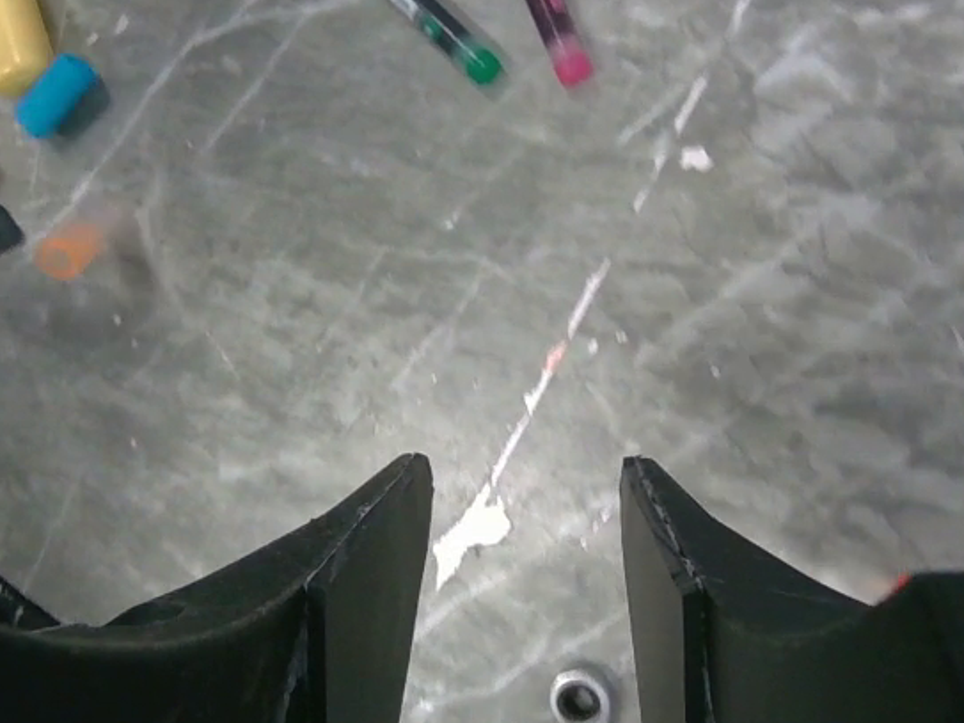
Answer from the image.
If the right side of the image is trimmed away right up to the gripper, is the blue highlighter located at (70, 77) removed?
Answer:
no
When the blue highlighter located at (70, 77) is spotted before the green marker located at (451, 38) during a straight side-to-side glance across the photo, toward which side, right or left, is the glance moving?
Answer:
right
